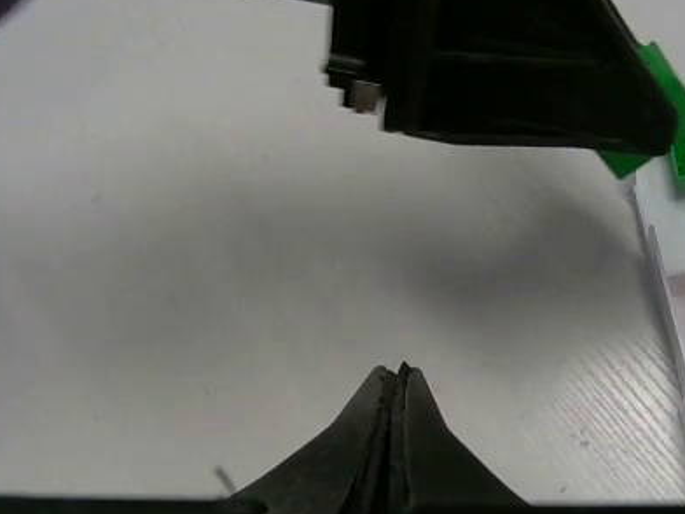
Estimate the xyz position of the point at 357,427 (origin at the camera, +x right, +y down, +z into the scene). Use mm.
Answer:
(2, 27, 106)

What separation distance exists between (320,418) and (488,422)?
0.089 metres

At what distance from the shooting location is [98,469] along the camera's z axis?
39.6cm

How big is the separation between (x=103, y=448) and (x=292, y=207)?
17.5 cm

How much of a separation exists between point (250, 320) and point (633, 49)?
264 millimetres

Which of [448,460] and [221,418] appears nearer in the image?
[448,460]

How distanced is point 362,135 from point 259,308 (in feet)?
0.384

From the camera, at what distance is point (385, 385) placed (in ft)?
0.441

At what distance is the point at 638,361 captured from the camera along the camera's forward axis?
1.001 ft

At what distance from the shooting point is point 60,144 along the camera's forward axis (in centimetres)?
50.1

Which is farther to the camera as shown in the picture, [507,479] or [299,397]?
[299,397]

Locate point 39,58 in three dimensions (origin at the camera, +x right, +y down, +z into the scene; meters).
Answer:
(-0.221, -0.144, 0.542)

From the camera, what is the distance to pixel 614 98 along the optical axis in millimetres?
190

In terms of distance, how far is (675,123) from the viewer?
0.194m

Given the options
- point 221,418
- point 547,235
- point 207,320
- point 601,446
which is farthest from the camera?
point 207,320

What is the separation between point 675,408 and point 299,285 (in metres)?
0.206

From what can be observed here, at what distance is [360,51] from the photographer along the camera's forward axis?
0.589 feet

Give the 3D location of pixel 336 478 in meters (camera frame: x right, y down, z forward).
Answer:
(-0.001, 0.028, 0.085)

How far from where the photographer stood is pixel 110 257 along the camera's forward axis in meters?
0.448

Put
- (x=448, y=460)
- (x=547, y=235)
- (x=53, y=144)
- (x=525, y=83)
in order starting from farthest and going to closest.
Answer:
(x=53, y=144) > (x=547, y=235) > (x=525, y=83) > (x=448, y=460)

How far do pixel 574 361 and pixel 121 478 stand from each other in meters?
0.255

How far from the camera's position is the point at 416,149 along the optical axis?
15.44 inches

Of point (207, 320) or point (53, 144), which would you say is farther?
point (53, 144)
